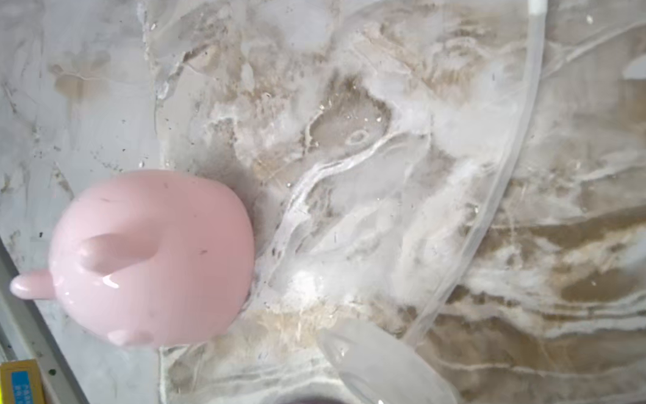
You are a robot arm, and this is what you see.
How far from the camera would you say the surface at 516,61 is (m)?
roughly 0.129m
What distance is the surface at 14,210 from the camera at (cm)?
roughly 28.4cm
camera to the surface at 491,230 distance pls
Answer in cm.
roughly 12.6cm
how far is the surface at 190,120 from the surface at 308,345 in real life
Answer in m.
roughly 0.116m
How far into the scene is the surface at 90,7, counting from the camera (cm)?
roughly 27.1cm
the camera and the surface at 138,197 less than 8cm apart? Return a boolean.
false
